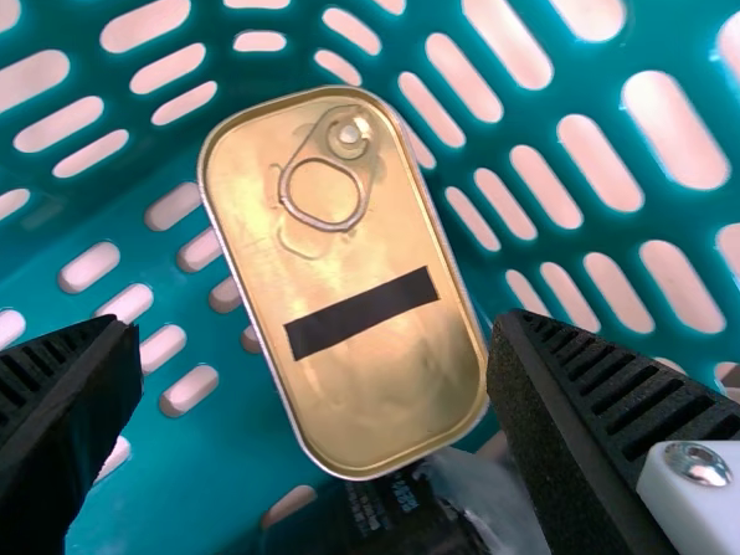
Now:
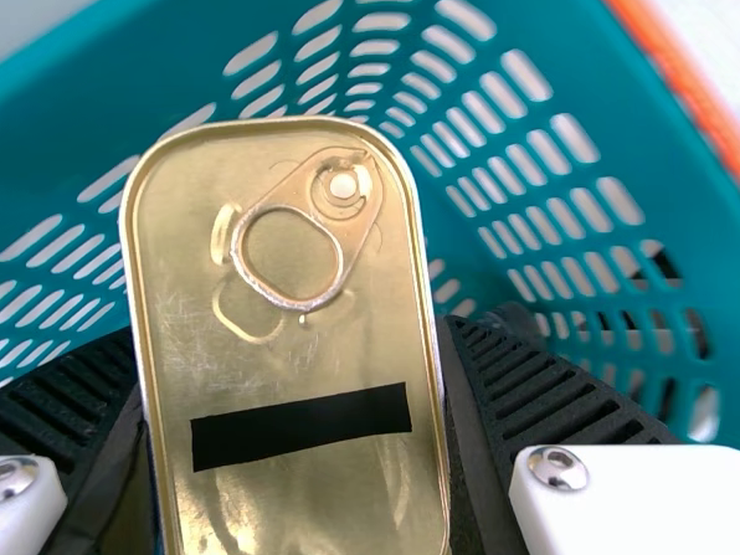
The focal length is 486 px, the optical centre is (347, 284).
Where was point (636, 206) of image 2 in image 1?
out of view
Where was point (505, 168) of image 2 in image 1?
[604, 144]
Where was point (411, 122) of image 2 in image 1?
[376, 43]
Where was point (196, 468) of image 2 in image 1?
moved
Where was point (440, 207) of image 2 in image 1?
hidden
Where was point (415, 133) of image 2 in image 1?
[384, 71]
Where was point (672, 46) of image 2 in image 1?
out of view
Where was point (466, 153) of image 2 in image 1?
[498, 111]
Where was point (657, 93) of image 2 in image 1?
out of view
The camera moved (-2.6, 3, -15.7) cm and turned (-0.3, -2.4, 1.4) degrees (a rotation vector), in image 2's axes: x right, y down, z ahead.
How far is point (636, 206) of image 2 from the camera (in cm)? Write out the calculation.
In image 1: out of view, so can't triangulate
Depth ~ 20.5 cm
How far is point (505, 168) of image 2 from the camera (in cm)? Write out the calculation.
In image 1: (604, 144)
Lens distortion: small
Corrected for the turn = (604, 144) rotated by (0.3, 2.4, -1.4) degrees = (627, 131)
Disparity in x = 627 - 505 = 122 px
Pixels from centre = 627 - 347 = 280 px
Depth = (focal length * move right - pixels from centre * move ahead) / disparity = (486 * (-2.6) - 280 * (-15.7)) / 122 = (-1263.6 - (-4396)) / 122 = 3132.4 / 122 = 25.7 cm
